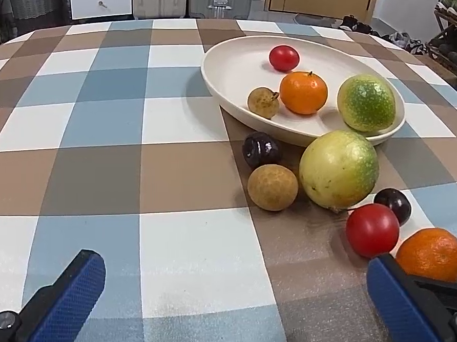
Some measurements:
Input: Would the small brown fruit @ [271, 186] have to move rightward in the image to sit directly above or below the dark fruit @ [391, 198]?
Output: yes
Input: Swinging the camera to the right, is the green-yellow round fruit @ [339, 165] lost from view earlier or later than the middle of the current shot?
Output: later
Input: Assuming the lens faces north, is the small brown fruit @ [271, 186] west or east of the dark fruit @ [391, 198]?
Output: west
